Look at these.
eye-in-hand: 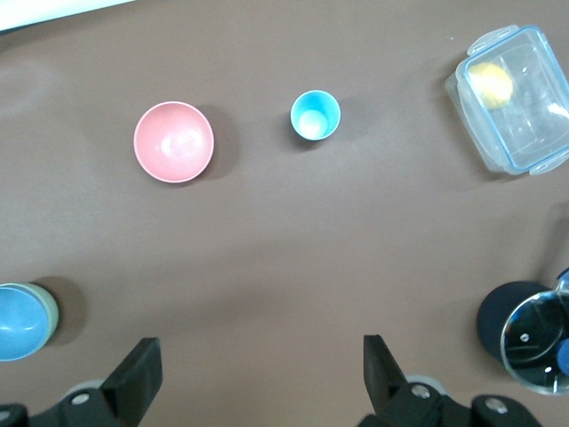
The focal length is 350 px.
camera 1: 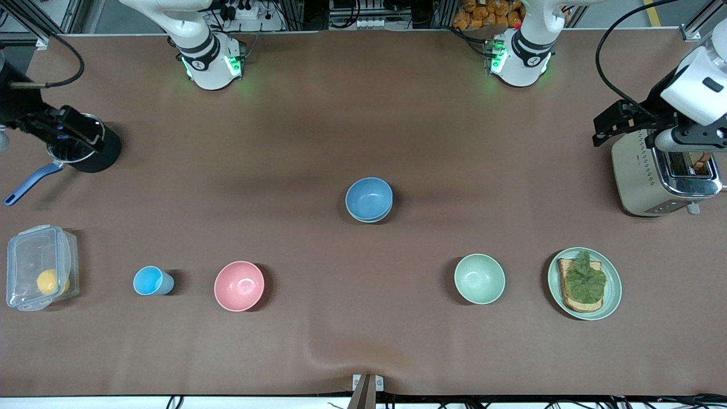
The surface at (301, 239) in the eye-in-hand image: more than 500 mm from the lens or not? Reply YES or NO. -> YES
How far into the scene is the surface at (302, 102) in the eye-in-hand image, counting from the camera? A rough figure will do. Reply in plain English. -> About 585 mm from the camera.
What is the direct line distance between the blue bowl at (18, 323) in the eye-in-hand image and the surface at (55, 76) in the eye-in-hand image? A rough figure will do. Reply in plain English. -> They're about 456 mm apart.
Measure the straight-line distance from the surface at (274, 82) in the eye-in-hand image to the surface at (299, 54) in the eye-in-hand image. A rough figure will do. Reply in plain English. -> My estimate is 65 mm.
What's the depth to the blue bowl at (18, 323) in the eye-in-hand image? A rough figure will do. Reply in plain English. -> Estimated at 625 mm.
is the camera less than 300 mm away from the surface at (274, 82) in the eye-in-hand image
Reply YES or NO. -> NO
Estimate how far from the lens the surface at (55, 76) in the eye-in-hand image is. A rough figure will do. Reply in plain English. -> It's roughly 621 mm from the lens.
